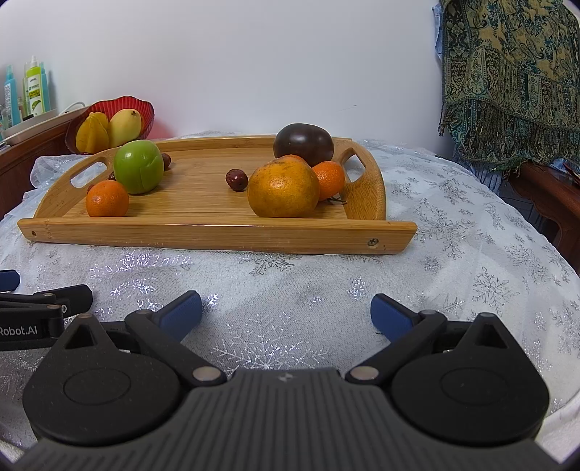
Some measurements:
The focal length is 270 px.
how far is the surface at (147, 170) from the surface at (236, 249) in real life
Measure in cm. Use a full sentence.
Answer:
distance from the surface at (236, 249) to the surface at (147, 170) is roughly 14.2 centimetres
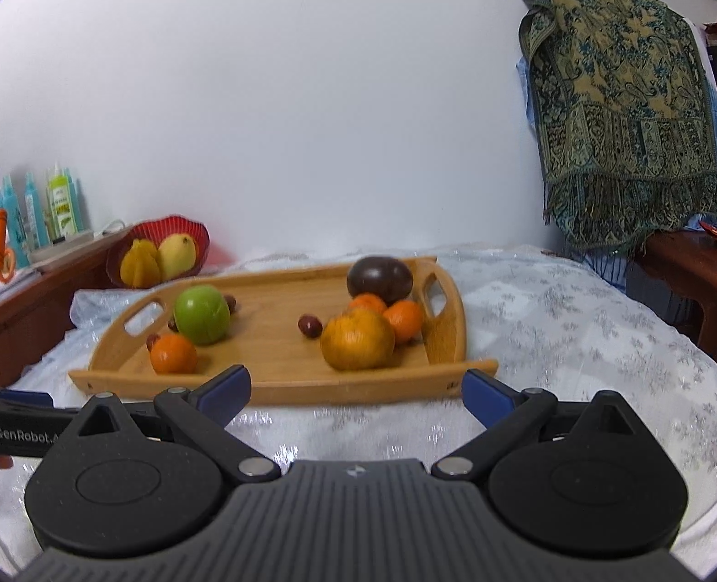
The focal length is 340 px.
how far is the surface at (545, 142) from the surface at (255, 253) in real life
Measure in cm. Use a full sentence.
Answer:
distance from the surface at (255, 253) to the surface at (545, 142) is roughly 66.5 centimetres
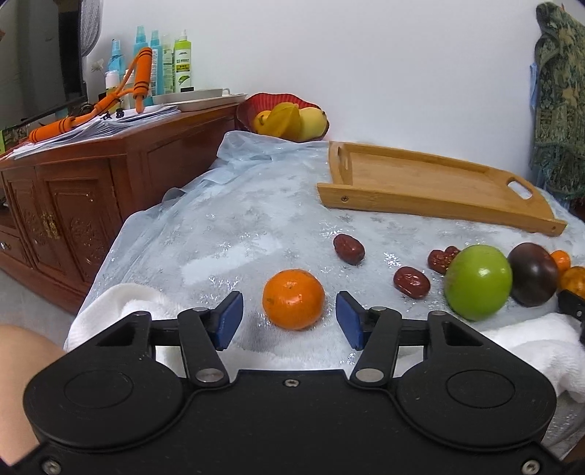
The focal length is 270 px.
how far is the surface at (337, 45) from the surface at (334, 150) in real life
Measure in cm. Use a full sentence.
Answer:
distance from the surface at (334, 150) to the surface at (337, 45) is roughly 46.3 centimetres
